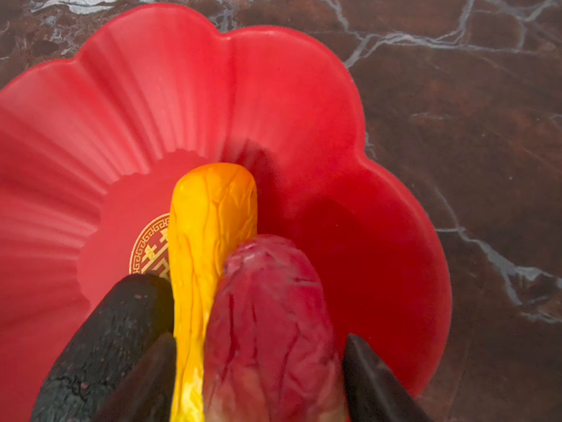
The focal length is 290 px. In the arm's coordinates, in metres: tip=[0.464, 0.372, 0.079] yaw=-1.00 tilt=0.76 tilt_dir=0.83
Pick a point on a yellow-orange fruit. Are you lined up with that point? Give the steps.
Yellow-orange fruit: at (212, 210)
Where the gripper would land if lowered straight down: (253, 347)
Gap right in the image ≈ -0.023 m
Gap up in the image ≈ 0.047 m
Image right, in the arm's axes = (cos(yaw), sin(yaw)) = (cos(-1.00), sin(-1.00)) = (0.540, -0.841)
Image up, in the arm's axes = (-sin(yaw), cos(yaw)) = (0.841, 0.540)
Move = gap right × image right + gap up × image up = -0.023 × (0.540, -0.841) + 0.047 × (0.841, 0.540) = (0.027, 0.045) m
Target = tip + move = (0.464, 0.372) + (0.027, 0.045) = (0.491, 0.417) m
Length of the move = √(0.027² + 0.045²) = 0.052 m
Lined up (within 0.02 m)? 0.052 ≥ 0.02, so no
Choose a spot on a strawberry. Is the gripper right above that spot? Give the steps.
Strawberry: at (273, 315)
Where the gripper would land if lowered straight down: (253, 347)
Gap right in the image ≈ 0.009 m
Gap up in the image ≈ 0.011 m
Image right, in the arm's axes = (cos(yaw), sin(yaw)) = (cos(-1.00), sin(-1.00)) = (0.540, -0.841)
Image up, in the arm's axes = (-sin(yaw), cos(yaw)) = (0.841, 0.540)
Move = gap right × image right + gap up × image up = 0.009 × (0.540, -0.841) + 0.011 × (0.841, 0.540) = (0.014, -0.002) m
Target = tip + move = (0.464, 0.372) + (0.014, -0.002) = (0.478, 0.370) m
Length of the move = √(0.014² + (-0.002)²) = 0.014 m
Lined up (within 0.02 m)? 0.014 < 0.02, so yes
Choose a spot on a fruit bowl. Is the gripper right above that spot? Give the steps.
Fruit bowl: at (169, 82)
Where the gripper would land if lowered straight down: (253, 347)
Gap right in the image ≈ -0.056 m
Gap up in the image ≈ 0.119 m
Image right, in the arm's axes = (cos(yaw), sin(yaw)) = (cos(-1.00), sin(-1.00)) = (0.540, -0.841)
Image up, in the arm's axes = (-sin(yaw), cos(yaw)) = (0.841, 0.540)
Move = gap right × image right + gap up × image up = -0.056 × (0.540, -0.841) + 0.119 × (0.841, 0.540) = (0.070, 0.111) m
Target = tip + move = (0.464, 0.372) + (0.070, 0.111) = (0.534, 0.483) m
Length of the move = √(0.070² + 0.111²) = 0.131 m
Lined up (within 0.02 m)? 0.131 ≥ 0.02, so no
